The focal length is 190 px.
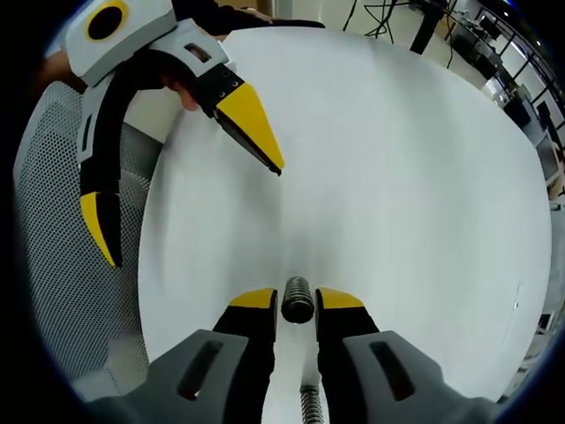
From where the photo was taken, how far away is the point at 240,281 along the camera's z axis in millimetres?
130

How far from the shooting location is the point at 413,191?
0.14 metres

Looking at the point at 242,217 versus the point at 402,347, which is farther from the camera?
the point at 242,217

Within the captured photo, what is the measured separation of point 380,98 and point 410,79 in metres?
0.10

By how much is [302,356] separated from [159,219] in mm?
173

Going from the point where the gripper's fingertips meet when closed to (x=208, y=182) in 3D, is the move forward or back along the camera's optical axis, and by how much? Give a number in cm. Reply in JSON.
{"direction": "forward", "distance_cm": 2.5}

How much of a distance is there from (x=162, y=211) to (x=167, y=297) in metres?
0.08

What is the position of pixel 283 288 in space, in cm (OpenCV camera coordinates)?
(-0.4, 5.7, 12.7)

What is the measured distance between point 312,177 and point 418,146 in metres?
0.12

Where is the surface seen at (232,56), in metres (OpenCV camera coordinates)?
(-0.083, -0.225, 0.197)

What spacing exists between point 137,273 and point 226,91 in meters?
0.20

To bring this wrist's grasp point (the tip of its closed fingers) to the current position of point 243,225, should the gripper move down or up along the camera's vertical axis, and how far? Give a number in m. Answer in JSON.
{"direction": "up", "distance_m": 0.050}

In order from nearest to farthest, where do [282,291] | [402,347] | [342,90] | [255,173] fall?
[402,347] < [282,291] < [255,173] < [342,90]

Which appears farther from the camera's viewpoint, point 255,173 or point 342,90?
point 342,90

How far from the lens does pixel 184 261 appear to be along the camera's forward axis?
0.444 ft

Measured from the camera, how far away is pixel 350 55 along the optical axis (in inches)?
7.49

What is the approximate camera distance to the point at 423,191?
0.465 feet

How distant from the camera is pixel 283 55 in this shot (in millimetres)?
191

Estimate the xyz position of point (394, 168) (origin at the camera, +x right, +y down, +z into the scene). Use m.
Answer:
(0.095, -0.038, 0.147)

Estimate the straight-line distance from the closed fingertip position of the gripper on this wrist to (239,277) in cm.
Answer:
4.3

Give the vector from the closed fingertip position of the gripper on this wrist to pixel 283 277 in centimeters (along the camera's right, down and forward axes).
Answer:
(-0.8, -1.3, 0.4)

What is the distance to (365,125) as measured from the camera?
0.16 metres

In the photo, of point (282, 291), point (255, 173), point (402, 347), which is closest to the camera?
point (402, 347)

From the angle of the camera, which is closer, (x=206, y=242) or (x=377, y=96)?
(x=206, y=242)

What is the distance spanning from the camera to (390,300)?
0.398 feet

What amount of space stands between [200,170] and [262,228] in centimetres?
7.9

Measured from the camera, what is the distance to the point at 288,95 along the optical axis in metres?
0.17
